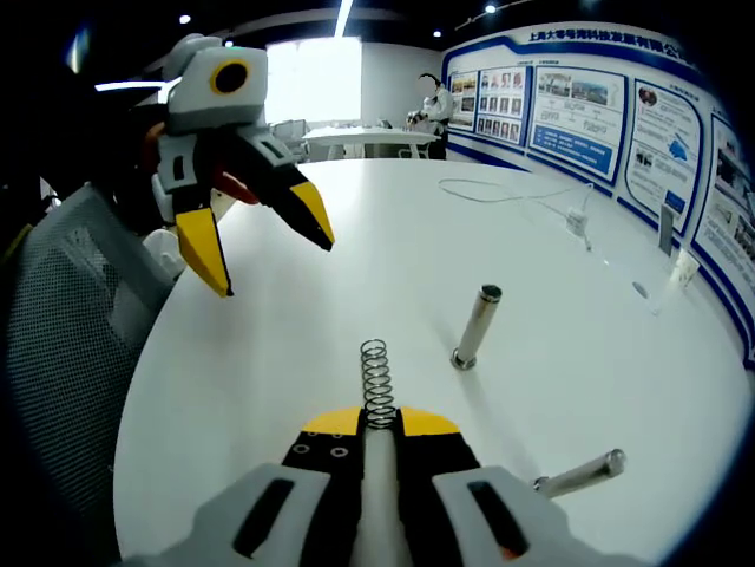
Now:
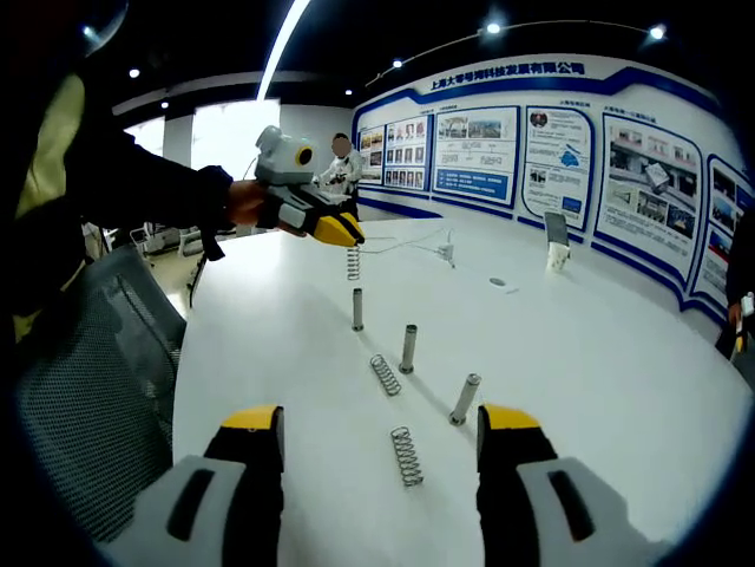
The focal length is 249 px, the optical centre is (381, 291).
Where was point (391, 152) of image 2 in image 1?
[484, 100]
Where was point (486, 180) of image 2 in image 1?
[588, 147]
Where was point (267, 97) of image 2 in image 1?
[345, 34]
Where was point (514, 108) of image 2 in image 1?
[622, 77]
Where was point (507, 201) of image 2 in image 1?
[609, 176]
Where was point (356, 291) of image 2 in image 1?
[491, 296]
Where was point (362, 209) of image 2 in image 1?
[451, 154]
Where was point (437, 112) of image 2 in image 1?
[536, 65]
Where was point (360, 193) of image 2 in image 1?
[449, 137]
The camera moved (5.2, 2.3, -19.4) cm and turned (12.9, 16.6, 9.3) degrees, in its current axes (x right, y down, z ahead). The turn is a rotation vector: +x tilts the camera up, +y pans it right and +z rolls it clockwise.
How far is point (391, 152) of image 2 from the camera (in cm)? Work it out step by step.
In image 1: (484, 100)
Lens distortion: too large to triangulate
Depth by eye ≈ 338.6 cm
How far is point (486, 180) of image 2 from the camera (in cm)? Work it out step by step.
In image 1: (588, 147)
Lens distortion: too large to triangulate
Depth by eye ≈ 217.9 cm
